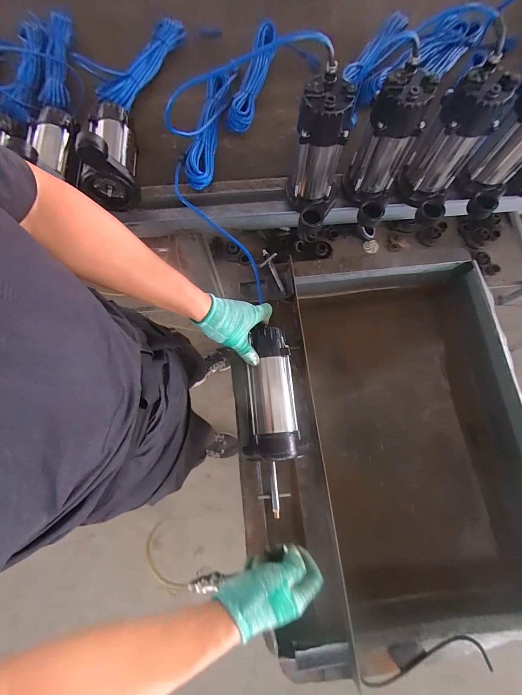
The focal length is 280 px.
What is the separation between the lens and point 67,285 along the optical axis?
0.27m

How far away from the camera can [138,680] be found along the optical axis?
28.7cm

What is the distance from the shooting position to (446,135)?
0.52 metres

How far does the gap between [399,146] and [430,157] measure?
10.8cm

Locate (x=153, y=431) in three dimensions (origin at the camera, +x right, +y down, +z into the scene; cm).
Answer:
(-14.7, 11.4, 38.5)

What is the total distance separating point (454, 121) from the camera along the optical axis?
499 mm

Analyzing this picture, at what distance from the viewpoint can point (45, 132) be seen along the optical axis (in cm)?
67.1

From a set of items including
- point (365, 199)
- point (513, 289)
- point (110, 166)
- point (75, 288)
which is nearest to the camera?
point (75, 288)

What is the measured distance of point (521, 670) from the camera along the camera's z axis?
1.15 meters

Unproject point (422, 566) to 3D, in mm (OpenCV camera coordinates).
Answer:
(364, 494, 633)

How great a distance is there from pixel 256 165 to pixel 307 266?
335 mm

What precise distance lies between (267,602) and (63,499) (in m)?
0.27

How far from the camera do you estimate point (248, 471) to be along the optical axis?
0.54 metres

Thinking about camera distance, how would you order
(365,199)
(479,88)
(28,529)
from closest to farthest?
(28,529)
(479,88)
(365,199)

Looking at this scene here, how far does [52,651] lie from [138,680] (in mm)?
95

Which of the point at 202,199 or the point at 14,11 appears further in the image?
the point at 14,11

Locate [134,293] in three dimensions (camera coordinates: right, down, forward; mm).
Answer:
(-182, -78, 405)

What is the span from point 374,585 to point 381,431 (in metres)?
0.34

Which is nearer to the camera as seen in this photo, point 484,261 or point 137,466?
point 137,466

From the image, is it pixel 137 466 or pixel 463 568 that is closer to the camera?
pixel 137 466

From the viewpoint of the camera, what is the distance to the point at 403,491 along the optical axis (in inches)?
27.98

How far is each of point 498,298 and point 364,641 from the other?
61.15 inches

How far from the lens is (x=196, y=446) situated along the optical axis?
2.188ft
